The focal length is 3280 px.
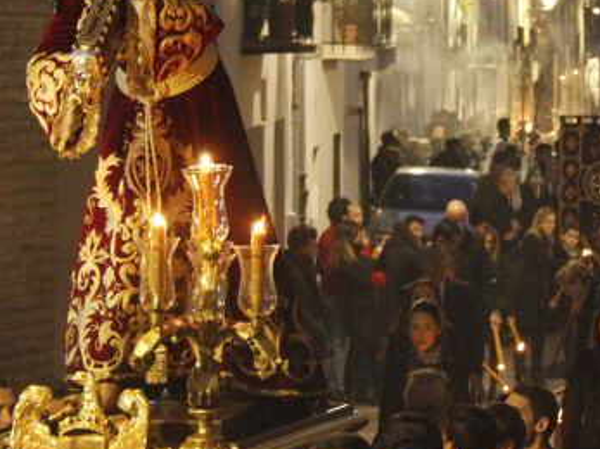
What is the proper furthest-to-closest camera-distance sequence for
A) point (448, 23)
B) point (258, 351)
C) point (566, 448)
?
1. point (448, 23)
2. point (566, 448)
3. point (258, 351)

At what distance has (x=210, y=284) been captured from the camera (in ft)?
29.2

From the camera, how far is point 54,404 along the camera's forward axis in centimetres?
963

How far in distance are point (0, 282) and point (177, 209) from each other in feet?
27.8

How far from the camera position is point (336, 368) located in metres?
25.6

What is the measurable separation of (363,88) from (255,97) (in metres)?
21.0

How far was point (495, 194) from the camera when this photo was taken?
1285 inches

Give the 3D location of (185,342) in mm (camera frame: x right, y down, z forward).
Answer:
(-357, 371, 10277)

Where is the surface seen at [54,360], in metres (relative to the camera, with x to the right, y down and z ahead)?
(-1.45, 0.80, 19.38)

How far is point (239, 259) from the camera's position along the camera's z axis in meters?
9.37

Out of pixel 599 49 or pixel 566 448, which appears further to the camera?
pixel 599 49

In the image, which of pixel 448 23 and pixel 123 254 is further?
pixel 448 23

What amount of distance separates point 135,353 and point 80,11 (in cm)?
160

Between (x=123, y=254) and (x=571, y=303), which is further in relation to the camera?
(x=571, y=303)

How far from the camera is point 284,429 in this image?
10199 millimetres

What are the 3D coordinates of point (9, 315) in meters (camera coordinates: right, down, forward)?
(-1.67, 0.52, 18.91)

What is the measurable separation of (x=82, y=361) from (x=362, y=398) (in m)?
12.0

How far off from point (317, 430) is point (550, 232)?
49.9ft

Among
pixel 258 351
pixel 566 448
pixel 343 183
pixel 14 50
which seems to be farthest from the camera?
pixel 343 183

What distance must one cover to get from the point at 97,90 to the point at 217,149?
800mm

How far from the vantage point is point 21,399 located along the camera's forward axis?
376 inches

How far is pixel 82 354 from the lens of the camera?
408 inches

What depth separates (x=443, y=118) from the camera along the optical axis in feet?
226
